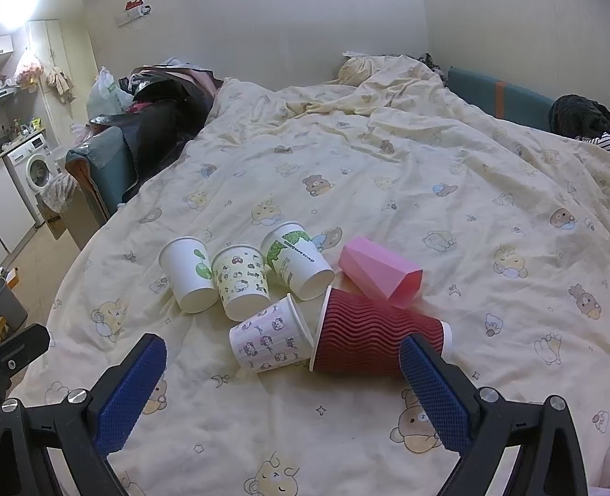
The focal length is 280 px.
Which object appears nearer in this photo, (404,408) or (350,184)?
(404,408)

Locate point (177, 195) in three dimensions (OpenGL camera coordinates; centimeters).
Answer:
(-25.9, 11.0, -53.5)

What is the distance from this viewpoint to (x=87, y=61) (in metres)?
2.052

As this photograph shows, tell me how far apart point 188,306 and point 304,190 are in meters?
0.320

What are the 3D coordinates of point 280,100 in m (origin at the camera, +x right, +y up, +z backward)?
(-0.098, 0.657, -1.148)

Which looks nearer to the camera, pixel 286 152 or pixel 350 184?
pixel 350 184

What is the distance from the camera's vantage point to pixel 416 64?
3.528ft

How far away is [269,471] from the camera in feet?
0.594

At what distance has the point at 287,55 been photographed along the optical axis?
1.356 m

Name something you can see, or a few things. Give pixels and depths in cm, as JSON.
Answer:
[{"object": "green-print cup", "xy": [296, 260], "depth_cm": 33.3}, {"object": "white cup", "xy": [188, 274], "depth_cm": 32.5}, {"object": "pink faceted cup", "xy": [379, 278], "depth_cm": 31.2}, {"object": "red ribbed cup", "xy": [375, 338], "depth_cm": 23.5}, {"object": "pink-print cup", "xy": [269, 341], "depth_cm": 25.1}, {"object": "yellow cartoon cup", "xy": [242, 281], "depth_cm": 30.9}]

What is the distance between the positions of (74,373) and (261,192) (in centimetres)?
46.2

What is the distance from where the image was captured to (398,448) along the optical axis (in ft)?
0.654

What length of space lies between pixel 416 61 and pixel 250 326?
4.625 ft

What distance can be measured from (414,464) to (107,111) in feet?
4.631

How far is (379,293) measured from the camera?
1.004ft

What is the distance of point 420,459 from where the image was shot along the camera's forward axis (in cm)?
18.4

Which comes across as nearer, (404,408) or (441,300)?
(404,408)

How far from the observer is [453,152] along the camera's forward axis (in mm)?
631
